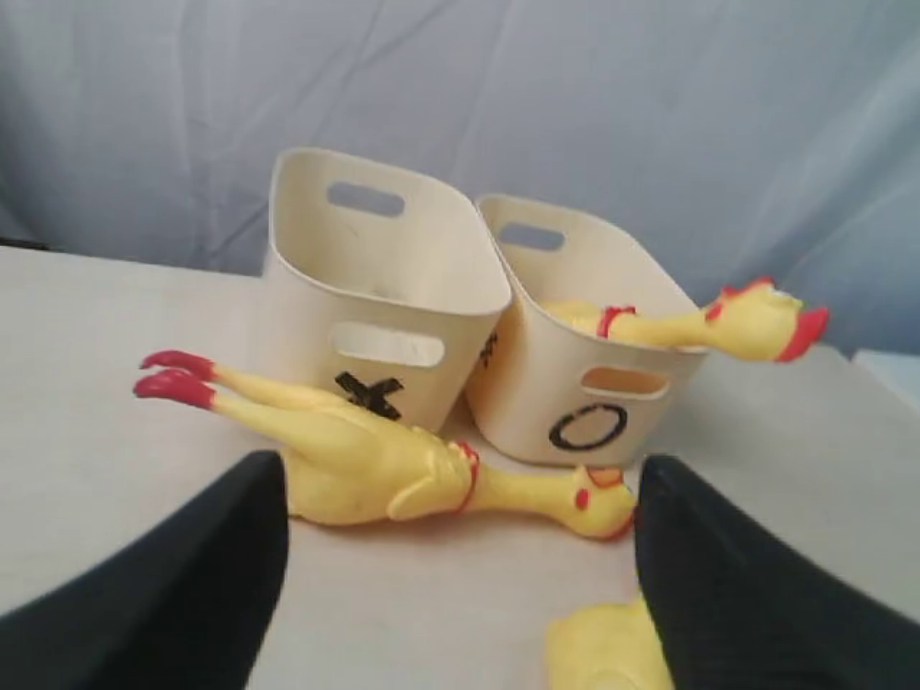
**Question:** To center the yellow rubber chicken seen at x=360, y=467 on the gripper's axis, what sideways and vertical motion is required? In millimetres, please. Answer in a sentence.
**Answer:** The in-plane displacement from the gripper axis to the yellow rubber chicken seen at x=360, y=467 amounts to 63 mm to the left and 173 mm down.

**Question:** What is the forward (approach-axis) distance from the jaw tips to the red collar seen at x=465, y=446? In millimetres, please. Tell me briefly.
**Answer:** 338 mm.

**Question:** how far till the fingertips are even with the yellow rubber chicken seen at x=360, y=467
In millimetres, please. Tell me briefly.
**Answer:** Still 277 mm.

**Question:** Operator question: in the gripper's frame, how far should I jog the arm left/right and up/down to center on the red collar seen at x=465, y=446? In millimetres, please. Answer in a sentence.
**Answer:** To center the red collar seen at x=465, y=446 on the tool axis, the gripper moves 3 mm to the right and 195 mm down.

